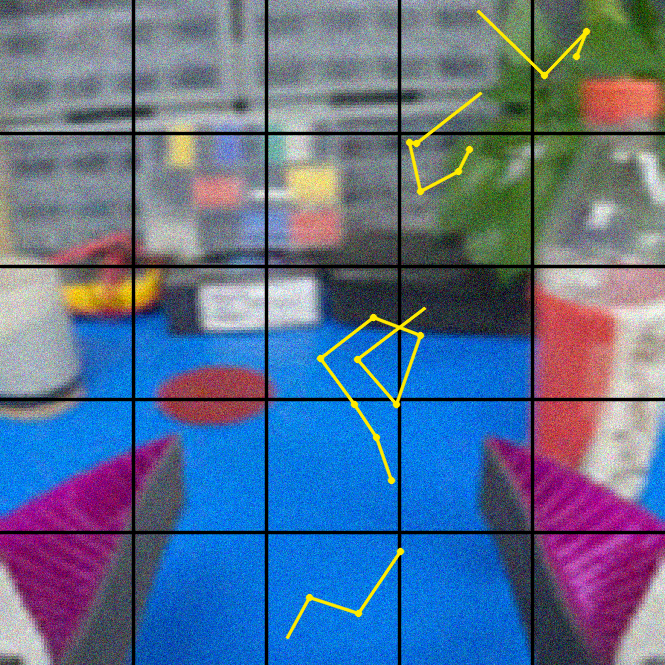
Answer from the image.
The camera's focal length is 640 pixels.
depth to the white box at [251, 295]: 46.7 cm
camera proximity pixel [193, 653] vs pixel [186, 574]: pixel [193, 653]
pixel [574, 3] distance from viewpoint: 69.9 cm
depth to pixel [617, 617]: 8.8 cm
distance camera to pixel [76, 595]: 9.6 cm
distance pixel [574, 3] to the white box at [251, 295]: 58.4 cm
